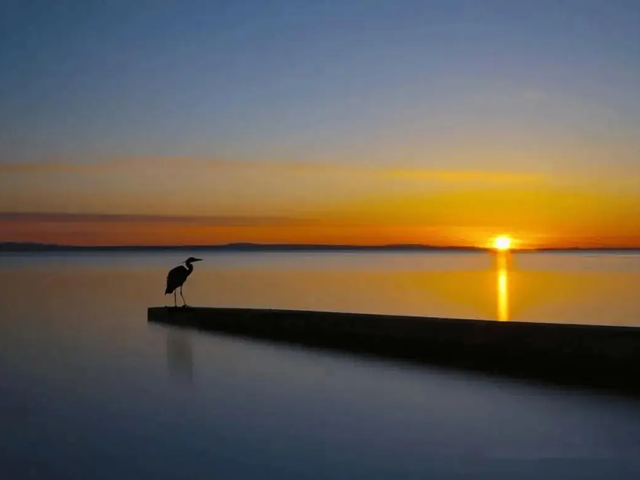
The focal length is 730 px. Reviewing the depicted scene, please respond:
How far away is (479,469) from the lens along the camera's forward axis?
237 inches

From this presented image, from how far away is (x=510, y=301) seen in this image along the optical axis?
22027 mm

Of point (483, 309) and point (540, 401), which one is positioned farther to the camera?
point (483, 309)

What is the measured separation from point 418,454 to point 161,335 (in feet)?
27.9

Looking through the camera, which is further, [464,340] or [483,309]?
[483,309]

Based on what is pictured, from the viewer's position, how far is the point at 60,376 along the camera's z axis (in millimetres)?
10129

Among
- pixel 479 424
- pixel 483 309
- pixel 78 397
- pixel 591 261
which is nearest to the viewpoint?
pixel 479 424

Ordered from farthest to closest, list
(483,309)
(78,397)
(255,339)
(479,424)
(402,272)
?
1. (402,272)
2. (483,309)
3. (255,339)
4. (78,397)
5. (479,424)

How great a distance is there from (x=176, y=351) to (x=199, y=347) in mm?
439

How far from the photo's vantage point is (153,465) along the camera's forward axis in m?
5.99

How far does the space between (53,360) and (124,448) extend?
18.4 feet

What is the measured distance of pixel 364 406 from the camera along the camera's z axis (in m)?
8.08

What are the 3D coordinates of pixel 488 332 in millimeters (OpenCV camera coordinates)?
(2374, 1303, 10312)

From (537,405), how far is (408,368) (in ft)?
7.72

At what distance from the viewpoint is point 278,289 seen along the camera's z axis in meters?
27.4

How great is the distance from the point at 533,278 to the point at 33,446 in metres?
30.7

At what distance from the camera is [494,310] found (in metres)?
19.4

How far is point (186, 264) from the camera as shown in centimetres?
1583

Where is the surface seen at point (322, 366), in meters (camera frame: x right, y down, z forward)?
(0.04, 1.81, 10.48)

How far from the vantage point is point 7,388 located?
30.6 feet

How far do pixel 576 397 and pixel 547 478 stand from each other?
2889mm

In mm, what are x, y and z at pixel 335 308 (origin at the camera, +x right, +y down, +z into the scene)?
(428, 1854, 19858)

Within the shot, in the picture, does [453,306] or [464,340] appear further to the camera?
[453,306]
